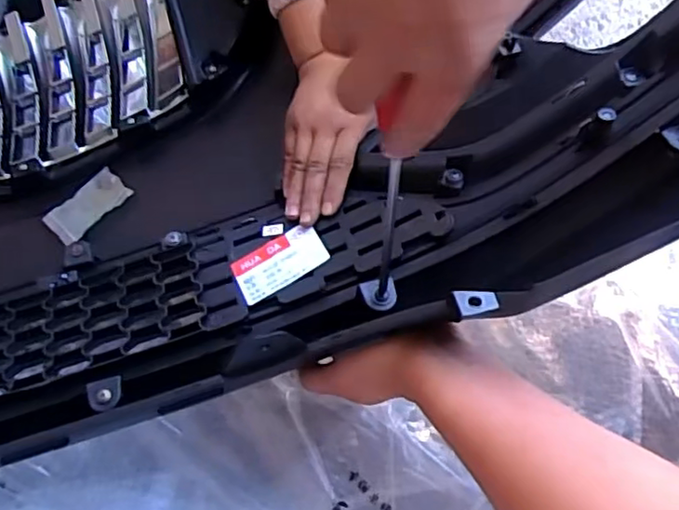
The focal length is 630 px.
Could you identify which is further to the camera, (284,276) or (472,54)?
(284,276)

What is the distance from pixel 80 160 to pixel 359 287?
13.65 inches

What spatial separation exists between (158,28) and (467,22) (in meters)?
0.54

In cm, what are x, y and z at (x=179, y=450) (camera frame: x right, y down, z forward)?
(-14.4, 17.6, 56.8)

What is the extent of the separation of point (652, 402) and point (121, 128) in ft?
1.87

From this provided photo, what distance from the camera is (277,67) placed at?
0.65 metres

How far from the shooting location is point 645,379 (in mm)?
579

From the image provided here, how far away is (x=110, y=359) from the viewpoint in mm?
501

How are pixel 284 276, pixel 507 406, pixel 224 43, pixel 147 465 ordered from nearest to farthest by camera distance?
1. pixel 507 406
2. pixel 284 276
3. pixel 147 465
4. pixel 224 43

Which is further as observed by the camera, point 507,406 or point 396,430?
point 396,430

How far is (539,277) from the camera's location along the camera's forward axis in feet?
1.51

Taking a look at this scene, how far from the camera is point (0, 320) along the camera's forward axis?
1.770 ft

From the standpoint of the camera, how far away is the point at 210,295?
1.700ft

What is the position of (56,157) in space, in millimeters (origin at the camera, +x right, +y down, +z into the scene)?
(-289, -99, 645)

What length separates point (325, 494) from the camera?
53.4 centimetres

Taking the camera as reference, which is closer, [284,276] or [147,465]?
[284,276]

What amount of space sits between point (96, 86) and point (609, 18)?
64.5cm

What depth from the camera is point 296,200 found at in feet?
1.74

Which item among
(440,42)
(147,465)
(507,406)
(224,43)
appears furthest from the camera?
(224,43)

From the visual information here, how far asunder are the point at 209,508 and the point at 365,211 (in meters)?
0.29

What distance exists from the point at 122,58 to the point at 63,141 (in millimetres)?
108

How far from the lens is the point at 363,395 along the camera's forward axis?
1.517 ft

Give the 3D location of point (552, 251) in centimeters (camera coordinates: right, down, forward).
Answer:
(15.2, -0.2, 45.1)
